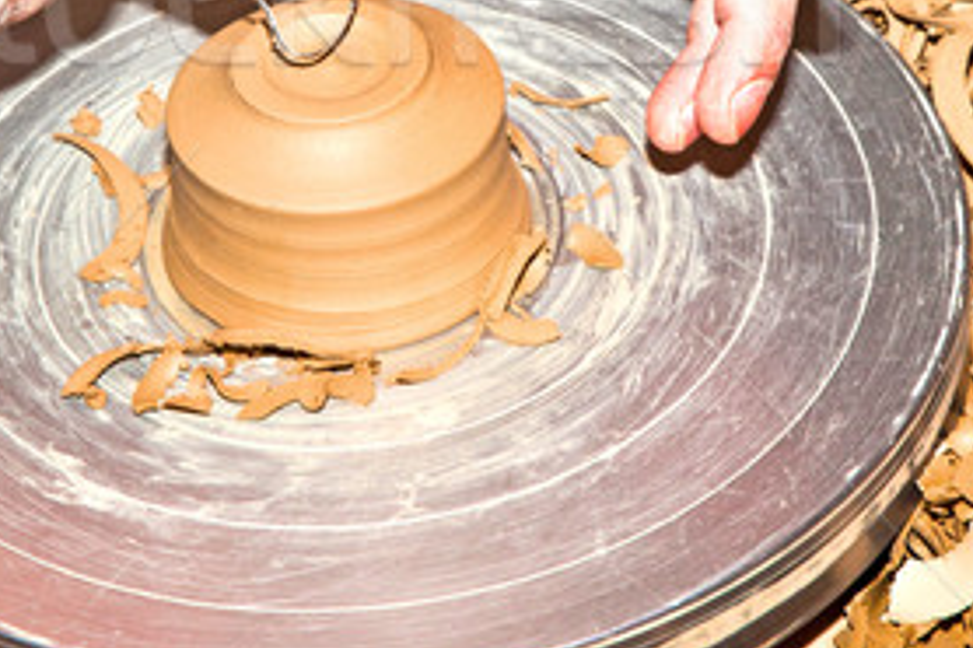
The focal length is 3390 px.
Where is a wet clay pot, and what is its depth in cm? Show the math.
Pixel: (341, 180)
Opposite edges: (166, 243), (505, 117)
Apparent size = √((505 − 166)² + (243 − 117)²) = 362 px
True size ≈ 8.0 cm
Depth = focal length × true size / apparent size = 3390 × 8.0 / 362 = 74.9 cm
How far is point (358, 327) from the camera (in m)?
0.760
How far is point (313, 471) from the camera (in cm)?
73.8
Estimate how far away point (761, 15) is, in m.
0.777
